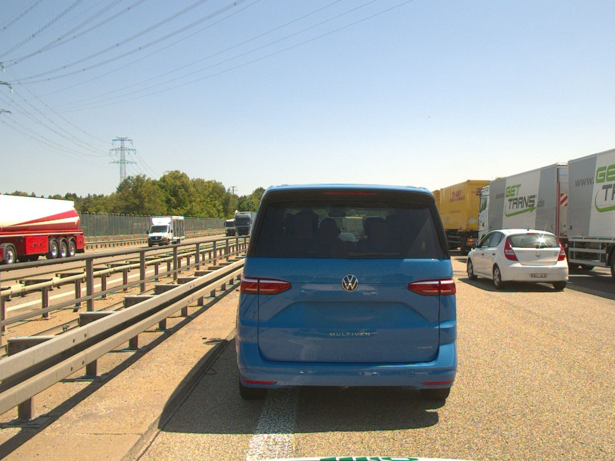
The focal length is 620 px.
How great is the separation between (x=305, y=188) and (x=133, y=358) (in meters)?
3.24

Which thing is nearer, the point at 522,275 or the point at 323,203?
the point at 323,203

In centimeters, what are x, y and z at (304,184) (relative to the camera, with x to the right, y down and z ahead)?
(-3, -39, 556)

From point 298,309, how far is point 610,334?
6.17 meters

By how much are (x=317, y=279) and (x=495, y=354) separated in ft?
12.0

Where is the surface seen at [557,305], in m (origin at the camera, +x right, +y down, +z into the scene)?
(4.97, 1.44, 12.17)

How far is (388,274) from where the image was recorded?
189 inches

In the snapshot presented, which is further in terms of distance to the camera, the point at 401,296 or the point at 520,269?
the point at 520,269

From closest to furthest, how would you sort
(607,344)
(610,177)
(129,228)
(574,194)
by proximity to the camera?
(607,344) < (610,177) < (574,194) < (129,228)

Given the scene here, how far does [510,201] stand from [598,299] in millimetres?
13175

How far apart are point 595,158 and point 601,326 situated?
9982 millimetres

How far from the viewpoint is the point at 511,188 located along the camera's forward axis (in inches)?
1022

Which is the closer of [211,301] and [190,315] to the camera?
[190,315]

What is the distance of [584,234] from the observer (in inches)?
740

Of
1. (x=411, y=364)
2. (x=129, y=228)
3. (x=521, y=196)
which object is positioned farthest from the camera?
(x=129, y=228)

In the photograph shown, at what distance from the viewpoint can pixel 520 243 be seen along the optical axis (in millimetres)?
15101

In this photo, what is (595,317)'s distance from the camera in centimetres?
1055

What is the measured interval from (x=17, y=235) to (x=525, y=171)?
957 inches

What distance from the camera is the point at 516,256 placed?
15025mm

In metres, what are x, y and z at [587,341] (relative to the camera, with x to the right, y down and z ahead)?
(3.84, 1.45, 8.36)

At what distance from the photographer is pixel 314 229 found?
5032 mm

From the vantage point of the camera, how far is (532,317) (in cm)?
1056

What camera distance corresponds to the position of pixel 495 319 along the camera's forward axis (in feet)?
34.2
